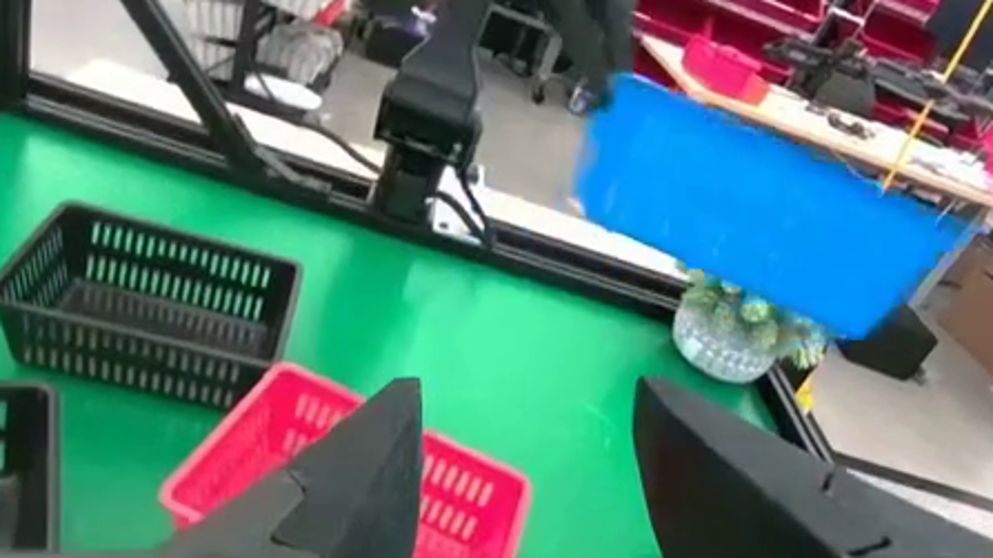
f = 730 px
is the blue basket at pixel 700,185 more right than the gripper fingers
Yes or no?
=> yes
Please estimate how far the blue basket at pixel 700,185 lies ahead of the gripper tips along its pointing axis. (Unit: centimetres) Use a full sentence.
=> Along the tool axis, the blue basket at pixel 700,185 sits beyond the tool tip by 17.8 cm.
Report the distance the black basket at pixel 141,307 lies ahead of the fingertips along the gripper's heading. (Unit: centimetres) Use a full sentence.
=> Along the gripper's pointing direction, the black basket at pixel 141,307 lies ahead of the fingertips by 33.5 cm.
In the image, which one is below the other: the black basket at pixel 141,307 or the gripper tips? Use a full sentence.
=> The gripper tips appear below the black basket at pixel 141,307 in the image.
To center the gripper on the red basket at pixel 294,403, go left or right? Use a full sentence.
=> The side of the gripper that the red basket at pixel 294,403 is on is the left.
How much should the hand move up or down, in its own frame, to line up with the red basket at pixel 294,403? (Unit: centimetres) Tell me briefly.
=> Go 14.1 cm down.
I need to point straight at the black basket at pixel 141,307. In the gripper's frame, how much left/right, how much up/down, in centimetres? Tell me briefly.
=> Shift 21.5 cm left and 12.2 cm down.
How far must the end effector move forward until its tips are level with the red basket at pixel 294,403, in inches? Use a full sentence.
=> The approach depth from the fingertips to the red basket at pixel 294,403 is about 9.7 in.
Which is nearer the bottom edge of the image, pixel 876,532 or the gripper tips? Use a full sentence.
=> Pixel 876,532 is closer to the bottom edge than the gripper tips.
